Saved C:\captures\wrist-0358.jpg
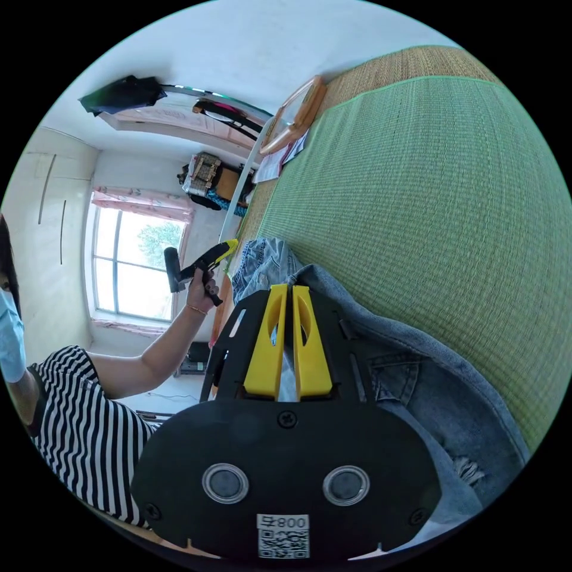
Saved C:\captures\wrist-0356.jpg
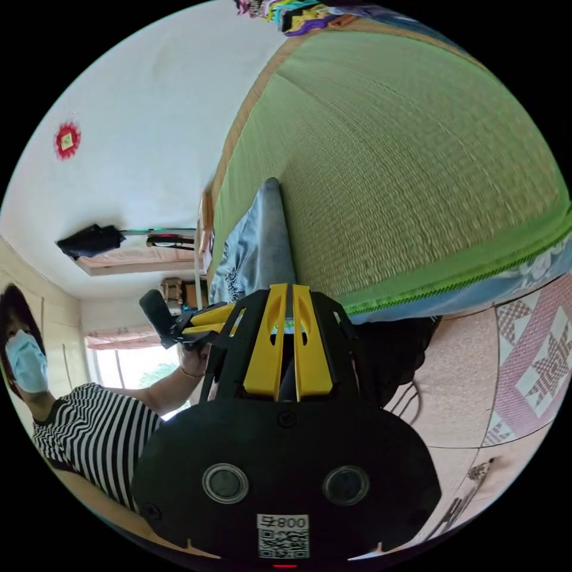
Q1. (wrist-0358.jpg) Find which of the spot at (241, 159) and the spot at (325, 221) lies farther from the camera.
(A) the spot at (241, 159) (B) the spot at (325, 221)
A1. A

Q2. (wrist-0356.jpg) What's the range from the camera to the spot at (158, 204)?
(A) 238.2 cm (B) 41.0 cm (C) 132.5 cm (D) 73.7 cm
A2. C

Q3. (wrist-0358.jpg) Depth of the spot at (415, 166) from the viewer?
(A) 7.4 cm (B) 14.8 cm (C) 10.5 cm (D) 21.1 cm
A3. D

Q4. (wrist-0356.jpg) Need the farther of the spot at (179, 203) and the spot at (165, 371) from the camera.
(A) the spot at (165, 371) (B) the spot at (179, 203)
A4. A

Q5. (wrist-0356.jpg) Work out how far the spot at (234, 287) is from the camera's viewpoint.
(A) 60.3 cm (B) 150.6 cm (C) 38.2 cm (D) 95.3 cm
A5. A

